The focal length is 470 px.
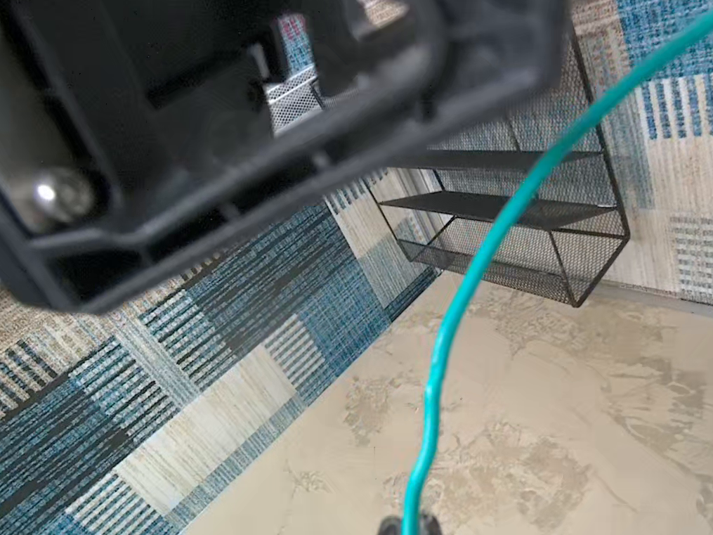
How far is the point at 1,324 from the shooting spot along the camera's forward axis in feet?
2.033

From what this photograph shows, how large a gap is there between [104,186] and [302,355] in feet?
2.510

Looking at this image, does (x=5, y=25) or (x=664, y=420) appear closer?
(x=5, y=25)

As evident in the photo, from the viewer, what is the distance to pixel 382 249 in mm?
876

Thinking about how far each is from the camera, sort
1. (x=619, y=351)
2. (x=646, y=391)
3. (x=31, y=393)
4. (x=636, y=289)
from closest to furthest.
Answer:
1. (x=646, y=391)
2. (x=619, y=351)
3. (x=636, y=289)
4. (x=31, y=393)

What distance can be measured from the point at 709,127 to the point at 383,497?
0.506 m

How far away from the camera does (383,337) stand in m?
0.795

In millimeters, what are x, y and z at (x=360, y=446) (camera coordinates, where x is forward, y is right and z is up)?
(629, 9, -223)

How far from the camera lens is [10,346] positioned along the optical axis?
62.6cm

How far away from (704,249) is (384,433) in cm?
44.3

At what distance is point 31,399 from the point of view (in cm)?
64.4

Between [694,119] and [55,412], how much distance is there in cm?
81.8

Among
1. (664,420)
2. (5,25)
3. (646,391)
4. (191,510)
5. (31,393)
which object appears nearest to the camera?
(5,25)

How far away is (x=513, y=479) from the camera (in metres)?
0.475

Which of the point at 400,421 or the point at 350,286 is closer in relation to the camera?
the point at 400,421

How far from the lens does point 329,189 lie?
66 mm

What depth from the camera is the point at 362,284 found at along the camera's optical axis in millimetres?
863

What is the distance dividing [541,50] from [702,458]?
0.486 m

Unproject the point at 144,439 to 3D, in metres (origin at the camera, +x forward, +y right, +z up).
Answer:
(0.715, -0.298, -0.232)

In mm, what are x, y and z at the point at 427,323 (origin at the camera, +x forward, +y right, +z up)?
(767, 121, -86)

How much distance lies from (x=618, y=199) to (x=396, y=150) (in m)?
0.547

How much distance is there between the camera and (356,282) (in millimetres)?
857

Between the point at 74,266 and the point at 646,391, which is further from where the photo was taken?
the point at 646,391
